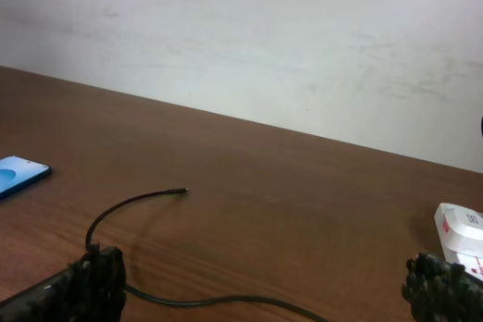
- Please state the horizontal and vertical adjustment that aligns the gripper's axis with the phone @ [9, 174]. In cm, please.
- left: 33.8 cm; down: 11.1 cm
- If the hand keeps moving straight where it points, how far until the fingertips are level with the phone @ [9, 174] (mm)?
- 263 mm
